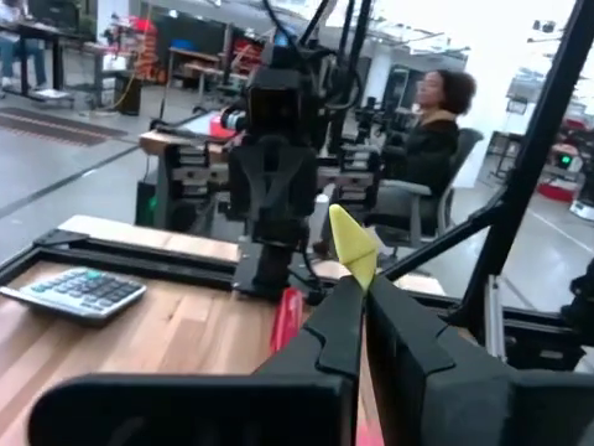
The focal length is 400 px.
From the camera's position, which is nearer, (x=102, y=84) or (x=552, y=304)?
(x=552, y=304)

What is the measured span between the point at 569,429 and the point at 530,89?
19.042 ft

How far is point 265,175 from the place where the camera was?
1.155 feet

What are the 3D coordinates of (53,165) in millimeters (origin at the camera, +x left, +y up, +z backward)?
(2124, 505, -3692)

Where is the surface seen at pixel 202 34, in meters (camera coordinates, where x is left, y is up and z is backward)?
(1.115, 2.246, -4.874)

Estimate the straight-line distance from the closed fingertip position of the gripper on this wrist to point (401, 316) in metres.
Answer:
0.031

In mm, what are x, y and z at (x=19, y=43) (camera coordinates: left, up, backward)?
(3257, 2107, -4992)

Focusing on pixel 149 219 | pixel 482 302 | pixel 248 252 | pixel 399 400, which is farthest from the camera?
pixel 149 219

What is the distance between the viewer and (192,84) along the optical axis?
5095 millimetres

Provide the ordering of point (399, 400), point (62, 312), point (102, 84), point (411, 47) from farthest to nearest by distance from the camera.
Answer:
point (102, 84), point (411, 47), point (62, 312), point (399, 400)

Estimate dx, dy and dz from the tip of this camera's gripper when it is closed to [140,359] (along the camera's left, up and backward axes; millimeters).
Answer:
(211, -149, -400)

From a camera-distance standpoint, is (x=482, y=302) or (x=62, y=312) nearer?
(x=62, y=312)

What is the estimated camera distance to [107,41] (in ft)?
16.434

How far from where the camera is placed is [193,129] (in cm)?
196.4

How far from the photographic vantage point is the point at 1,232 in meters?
2.507

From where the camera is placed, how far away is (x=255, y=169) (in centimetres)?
35.0

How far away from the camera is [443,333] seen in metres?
0.069

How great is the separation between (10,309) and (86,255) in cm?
14.4

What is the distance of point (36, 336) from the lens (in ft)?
1.692

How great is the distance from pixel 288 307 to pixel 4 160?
155.55 inches

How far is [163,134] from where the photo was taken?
1.762 meters

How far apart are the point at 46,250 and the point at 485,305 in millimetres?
730

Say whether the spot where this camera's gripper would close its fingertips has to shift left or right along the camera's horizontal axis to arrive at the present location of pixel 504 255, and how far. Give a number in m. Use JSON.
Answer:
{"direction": "right", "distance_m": 0.330}

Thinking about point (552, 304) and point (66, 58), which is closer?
point (552, 304)

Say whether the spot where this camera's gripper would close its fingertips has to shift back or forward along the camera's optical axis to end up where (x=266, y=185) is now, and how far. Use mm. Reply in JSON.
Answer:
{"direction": "forward", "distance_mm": 244}

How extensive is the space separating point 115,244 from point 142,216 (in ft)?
4.848

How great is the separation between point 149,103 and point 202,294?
202.14 inches
